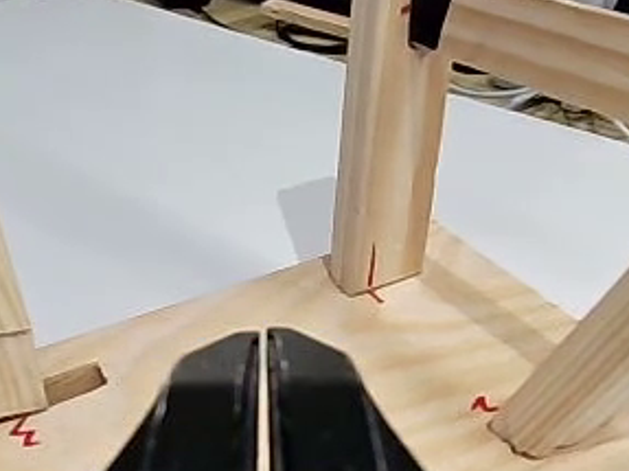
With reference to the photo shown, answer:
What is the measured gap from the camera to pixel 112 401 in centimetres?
20.4

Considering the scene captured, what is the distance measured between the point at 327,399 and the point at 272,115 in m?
0.405

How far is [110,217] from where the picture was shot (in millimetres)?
349

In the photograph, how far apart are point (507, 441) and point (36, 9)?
0.629 m

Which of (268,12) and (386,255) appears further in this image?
(268,12)

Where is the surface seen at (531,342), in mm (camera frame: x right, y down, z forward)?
(79, 40, 247)

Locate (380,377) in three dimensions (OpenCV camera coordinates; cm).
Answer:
(2.3, 4.9, 22.7)

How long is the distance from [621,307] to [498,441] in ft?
0.192

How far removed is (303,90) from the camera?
50.4 centimetres

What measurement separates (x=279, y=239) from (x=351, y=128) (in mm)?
105

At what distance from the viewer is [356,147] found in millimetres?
247

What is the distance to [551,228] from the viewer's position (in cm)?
35.6

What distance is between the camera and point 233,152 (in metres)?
0.418

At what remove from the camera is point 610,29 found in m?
0.188

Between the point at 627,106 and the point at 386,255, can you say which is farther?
the point at 386,255

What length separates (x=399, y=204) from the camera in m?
0.260

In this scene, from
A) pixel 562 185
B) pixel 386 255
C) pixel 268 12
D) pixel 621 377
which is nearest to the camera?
pixel 621 377

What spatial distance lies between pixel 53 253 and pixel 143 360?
4.99 inches

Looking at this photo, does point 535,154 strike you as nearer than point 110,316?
No

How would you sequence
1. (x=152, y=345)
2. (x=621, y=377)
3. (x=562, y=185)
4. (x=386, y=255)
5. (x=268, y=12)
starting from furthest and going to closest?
(x=268, y=12), (x=562, y=185), (x=386, y=255), (x=152, y=345), (x=621, y=377)

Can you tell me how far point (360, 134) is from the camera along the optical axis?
0.799 ft

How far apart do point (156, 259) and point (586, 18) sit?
0.208m

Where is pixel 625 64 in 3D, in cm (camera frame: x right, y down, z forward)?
(8.0, -4.4, 18.6)
